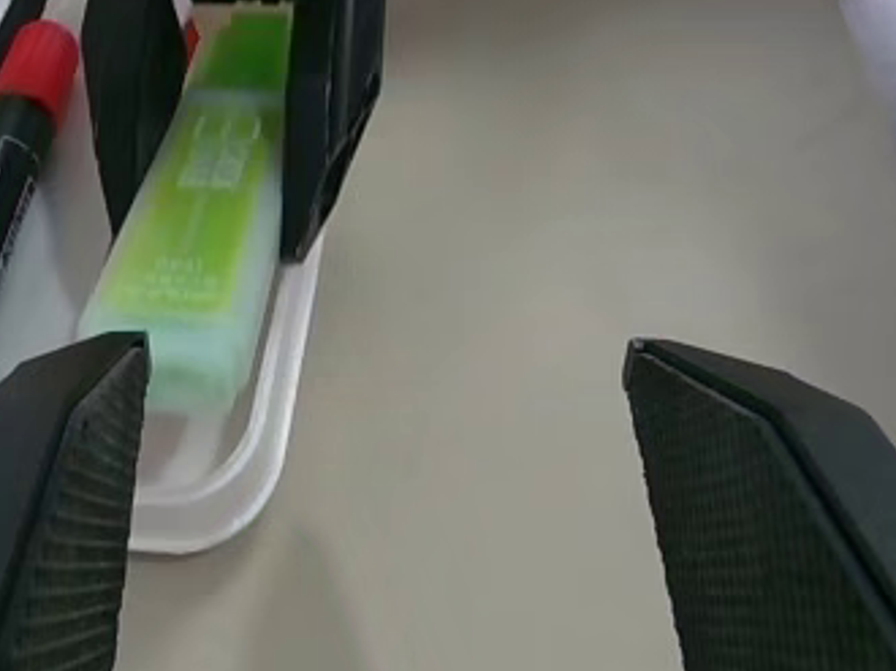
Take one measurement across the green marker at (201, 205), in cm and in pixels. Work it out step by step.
True size ~ 2.4 cm
Opposite edges: (142, 190), (281, 225)
Apparent size = sqrt((281 - 142)**2 + (225 - 190)**2) = 143 px
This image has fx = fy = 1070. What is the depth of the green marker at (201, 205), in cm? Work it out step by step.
Depth = focal length * true size / apparent size = 1070 * 2.4 / 143 = 18.0 cm
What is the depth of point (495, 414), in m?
0.19
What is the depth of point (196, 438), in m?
0.19
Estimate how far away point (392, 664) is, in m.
0.16
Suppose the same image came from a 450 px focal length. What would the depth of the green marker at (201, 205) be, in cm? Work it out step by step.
Depth = focal length * true size / apparent size = 450 * 2.4 / 143 = 7.6 cm
